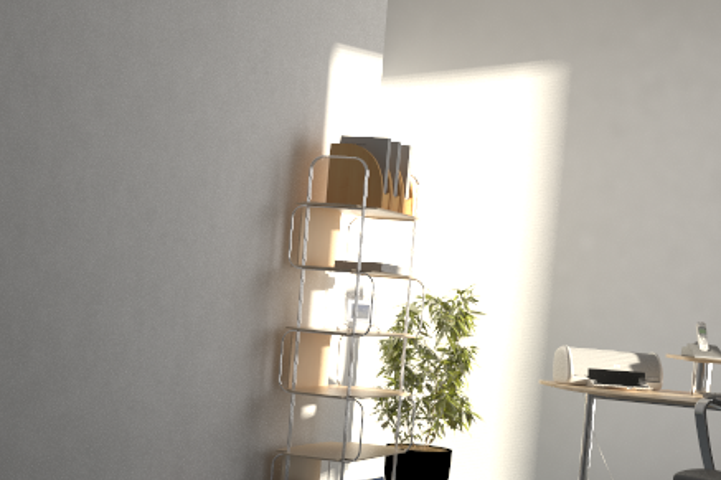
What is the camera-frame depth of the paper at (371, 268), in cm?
612.9
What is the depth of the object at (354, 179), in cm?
596.2
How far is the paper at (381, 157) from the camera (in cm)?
598.1
